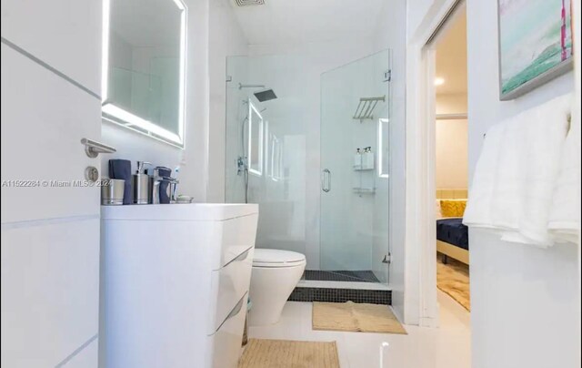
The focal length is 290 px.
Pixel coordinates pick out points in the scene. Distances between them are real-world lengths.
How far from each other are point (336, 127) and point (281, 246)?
1368 millimetres

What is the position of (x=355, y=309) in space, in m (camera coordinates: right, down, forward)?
(0.49, 0.95, 2.22)

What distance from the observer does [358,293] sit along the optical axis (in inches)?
93.0

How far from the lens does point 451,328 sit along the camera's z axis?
1.92 metres

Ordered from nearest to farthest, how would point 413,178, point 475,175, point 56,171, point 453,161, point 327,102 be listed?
point 56,171
point 475,175
point 413,178
point 327,102
point 453,161

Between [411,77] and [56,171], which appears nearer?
[56,171]

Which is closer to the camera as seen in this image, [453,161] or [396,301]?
[396,301]

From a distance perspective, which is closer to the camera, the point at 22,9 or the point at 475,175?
the point at 22,9

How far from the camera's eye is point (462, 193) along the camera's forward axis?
14.6 feet

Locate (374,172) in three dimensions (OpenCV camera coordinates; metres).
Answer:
(0.82, -0.11, 2.86)

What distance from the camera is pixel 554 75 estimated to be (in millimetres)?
706

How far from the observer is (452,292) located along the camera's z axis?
2639 mm

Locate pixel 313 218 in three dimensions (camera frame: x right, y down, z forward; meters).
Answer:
(0.24, 0.37, 3.13)

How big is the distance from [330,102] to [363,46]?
29.1 inches

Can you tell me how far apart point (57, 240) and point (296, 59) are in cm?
299

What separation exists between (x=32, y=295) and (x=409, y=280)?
77.4 inches

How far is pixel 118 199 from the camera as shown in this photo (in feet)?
3.61

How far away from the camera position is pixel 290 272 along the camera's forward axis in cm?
190

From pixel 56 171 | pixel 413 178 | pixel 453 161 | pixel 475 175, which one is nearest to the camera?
pixel 56 171

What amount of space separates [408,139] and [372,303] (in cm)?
131

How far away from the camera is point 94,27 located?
0.82m

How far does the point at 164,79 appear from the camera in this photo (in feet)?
5.70

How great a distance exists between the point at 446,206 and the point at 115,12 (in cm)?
424
